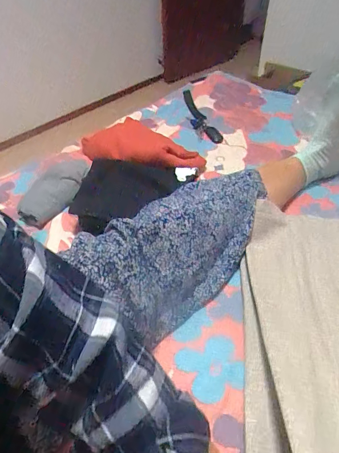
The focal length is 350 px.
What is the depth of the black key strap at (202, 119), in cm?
92.0
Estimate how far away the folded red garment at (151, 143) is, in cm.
78.5
